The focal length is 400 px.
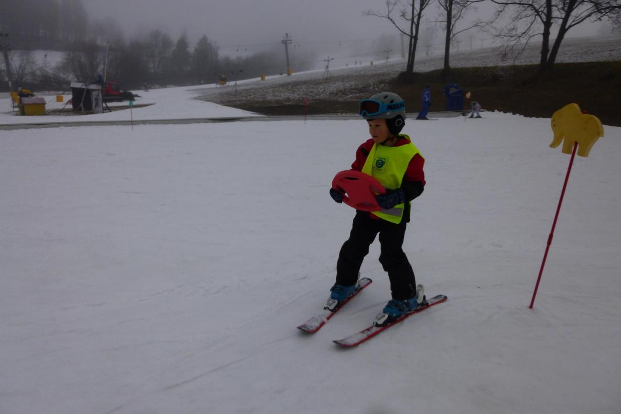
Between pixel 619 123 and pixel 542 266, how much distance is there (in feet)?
62.5

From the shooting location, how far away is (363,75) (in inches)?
1824

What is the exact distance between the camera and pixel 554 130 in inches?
148

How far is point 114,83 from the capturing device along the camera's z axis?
4039 centimetres

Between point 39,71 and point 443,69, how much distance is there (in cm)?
6557

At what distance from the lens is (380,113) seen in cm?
326

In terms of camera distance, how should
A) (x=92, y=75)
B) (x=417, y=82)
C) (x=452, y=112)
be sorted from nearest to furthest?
(x=452, y=112) < (x=417, y=82) < (x=92, y=75)

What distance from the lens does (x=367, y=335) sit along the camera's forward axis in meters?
3.28

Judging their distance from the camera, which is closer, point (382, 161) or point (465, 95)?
point (382, 161)

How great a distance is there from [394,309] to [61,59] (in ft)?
295

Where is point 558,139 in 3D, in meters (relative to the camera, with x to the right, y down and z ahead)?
(2.28, -0.61, 3.68)

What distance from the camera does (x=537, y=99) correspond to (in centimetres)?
2375

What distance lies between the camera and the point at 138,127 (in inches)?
686

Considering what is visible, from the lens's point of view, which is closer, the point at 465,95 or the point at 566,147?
the point at 566,147

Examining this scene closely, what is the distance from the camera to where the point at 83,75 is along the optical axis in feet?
215

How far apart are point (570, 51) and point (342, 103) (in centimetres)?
2517

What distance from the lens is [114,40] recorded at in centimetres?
7959

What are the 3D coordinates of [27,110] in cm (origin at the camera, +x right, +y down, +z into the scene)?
(-1833, -622, 2603)

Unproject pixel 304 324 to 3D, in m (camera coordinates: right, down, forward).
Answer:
(-0.05, 1.01, 3.47)

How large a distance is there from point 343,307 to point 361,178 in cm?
139

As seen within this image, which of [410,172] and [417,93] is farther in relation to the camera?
[417,93]

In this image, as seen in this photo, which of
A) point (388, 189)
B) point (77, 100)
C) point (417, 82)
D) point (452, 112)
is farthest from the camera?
point (417, 82)

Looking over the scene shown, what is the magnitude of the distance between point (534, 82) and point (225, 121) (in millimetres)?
20499
